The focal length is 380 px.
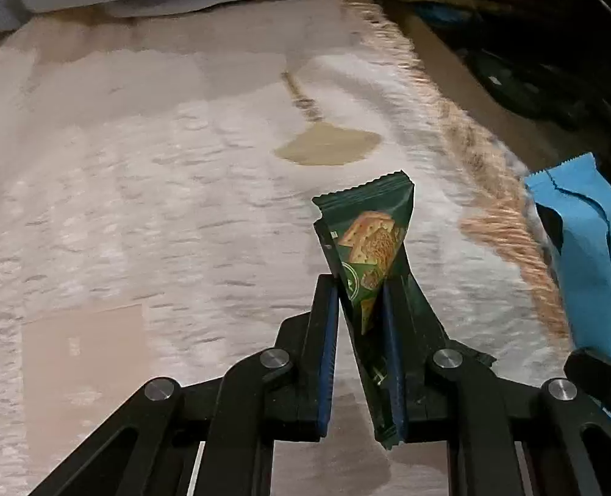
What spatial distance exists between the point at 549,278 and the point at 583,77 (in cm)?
135.9

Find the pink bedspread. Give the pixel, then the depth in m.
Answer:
(120, 178), 0.246 m

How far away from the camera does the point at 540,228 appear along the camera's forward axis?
0.22 metres

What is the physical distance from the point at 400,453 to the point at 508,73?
1.29m

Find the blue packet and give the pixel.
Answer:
(596,258)

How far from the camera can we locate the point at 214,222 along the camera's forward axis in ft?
0.76

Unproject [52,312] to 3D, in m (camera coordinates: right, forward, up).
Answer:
(-0.163, 0.200, -0.047)

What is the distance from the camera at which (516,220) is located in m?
0.22

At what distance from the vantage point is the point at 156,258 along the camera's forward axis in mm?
220

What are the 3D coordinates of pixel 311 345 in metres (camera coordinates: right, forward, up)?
(0.001, 0.087, -0.023)

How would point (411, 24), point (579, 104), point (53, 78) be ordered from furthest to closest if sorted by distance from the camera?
point (579, 104)
point (411, 24)
point (53, 78)

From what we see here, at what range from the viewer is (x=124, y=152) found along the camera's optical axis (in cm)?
25.4

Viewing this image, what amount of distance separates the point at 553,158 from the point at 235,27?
1071 millimetres

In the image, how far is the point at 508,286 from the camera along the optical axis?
207mm

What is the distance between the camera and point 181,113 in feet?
0.88

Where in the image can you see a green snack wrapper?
(371, 239)

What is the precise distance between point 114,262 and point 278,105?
0.17 metres

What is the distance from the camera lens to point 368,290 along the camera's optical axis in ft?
0.37

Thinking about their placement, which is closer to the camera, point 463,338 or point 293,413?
point 293,413

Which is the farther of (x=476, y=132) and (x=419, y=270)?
(x=476, y=132)
